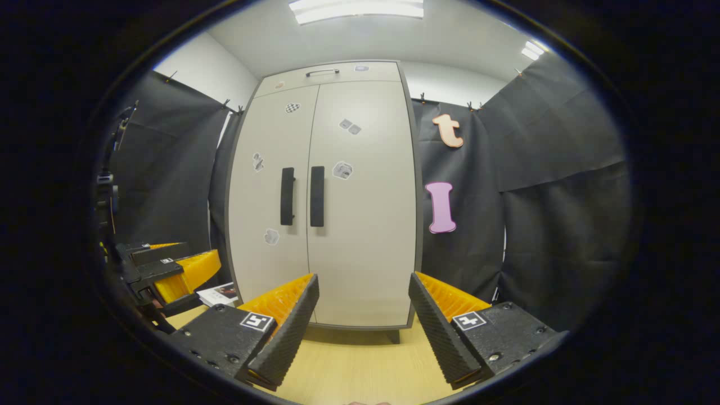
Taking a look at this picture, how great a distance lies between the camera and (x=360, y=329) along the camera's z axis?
1.366 feet

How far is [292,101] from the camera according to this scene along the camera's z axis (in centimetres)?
43.2

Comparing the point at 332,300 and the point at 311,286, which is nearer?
the point at 311,286

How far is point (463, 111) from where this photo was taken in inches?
37.82

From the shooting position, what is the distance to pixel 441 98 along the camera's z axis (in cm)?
99.0

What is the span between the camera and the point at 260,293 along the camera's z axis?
1.384 ft

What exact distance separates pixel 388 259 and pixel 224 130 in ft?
4.414

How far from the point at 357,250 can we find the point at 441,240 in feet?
2.325

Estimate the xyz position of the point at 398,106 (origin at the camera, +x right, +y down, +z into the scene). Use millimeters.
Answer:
(99, -306, 407)

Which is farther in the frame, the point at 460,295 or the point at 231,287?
the point at 231,287

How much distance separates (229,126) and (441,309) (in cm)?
143.4

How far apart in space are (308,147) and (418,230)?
1.143 ft

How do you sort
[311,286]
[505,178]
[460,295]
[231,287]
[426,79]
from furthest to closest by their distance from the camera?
1. [426,79]
2. [505,178]
3. [231,287]
4. [311,286]
5. [460,295]

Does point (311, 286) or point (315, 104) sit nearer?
point (311, 286)

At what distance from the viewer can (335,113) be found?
418 mm

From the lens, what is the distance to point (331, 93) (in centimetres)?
42.5

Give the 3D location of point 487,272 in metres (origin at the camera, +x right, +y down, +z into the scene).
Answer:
(0.828, 0.491, 0.901)

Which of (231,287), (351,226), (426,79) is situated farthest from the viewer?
(426,79)

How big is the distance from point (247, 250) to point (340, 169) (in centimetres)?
35.7

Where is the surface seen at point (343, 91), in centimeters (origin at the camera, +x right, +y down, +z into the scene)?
(-5.3, -38.1, 42.3)

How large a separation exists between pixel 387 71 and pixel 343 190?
0.473 m

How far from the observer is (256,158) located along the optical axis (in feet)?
1.385

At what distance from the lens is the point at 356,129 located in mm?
410
